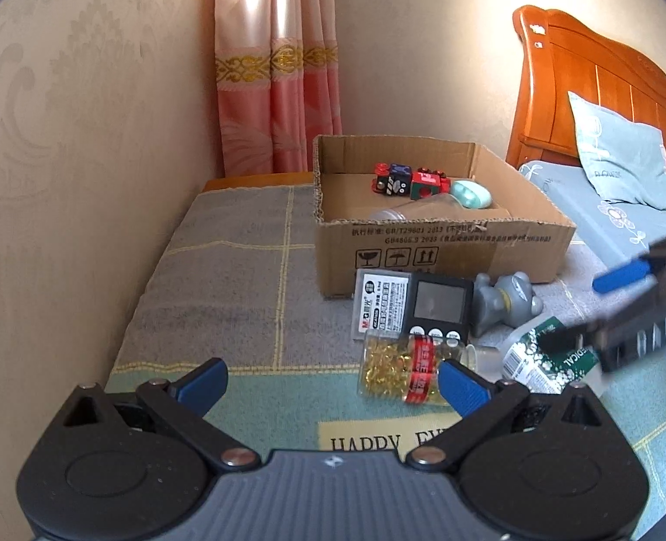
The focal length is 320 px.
Operator: At what distance from the camera does the surface at (239,90) appear?
Robot: approximately 47.2 centimeters
Operator: From this vantage point, how far off is the surface at (505,159)?
Robot: approximately 115.6 centimeters
Operator: Which is farther away in this picture, the surface at (262,417) or the surface at (391,239)?
Robot: the surface at (391,239)
